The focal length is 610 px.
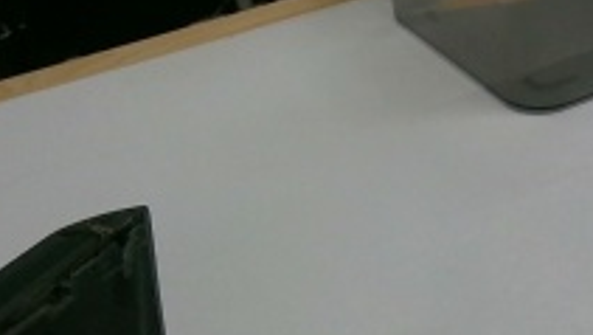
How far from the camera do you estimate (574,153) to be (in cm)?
24.1

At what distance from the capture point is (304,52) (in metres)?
0.380

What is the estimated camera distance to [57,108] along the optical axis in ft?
1.274

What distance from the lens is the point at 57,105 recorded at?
391 millimetres

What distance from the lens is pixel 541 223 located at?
0.697 feet

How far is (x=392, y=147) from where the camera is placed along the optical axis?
0.275 m

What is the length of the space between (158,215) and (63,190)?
63mm

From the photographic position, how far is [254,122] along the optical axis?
1.058 feet

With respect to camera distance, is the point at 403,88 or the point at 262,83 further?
the point at 262,83

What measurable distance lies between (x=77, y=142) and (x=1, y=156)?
0.041 meters

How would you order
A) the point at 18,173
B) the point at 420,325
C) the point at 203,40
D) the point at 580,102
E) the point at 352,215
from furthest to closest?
the point at 203,40 → the point at 18,173 → the point at 580,102 → the point at 352,215 → the point at 420,325

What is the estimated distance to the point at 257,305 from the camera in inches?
8.47

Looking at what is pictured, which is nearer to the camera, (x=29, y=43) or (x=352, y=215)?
(x=352, y=215)

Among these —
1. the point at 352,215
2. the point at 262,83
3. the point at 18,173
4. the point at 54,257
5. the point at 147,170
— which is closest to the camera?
the point at 54,257

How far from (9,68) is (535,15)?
1438 mm

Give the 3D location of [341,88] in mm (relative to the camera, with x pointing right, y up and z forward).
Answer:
(25, 42, 332)

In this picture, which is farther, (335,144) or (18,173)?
(18,173)

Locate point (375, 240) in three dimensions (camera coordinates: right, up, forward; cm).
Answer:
(3.0, -2.7, 22.7)

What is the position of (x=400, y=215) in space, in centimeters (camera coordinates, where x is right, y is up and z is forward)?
(4.1, -1.9, 23.6)

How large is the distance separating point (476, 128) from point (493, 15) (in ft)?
0.165

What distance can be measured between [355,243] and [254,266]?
1.52 inches

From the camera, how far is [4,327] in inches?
2.51

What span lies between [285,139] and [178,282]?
0.096 m
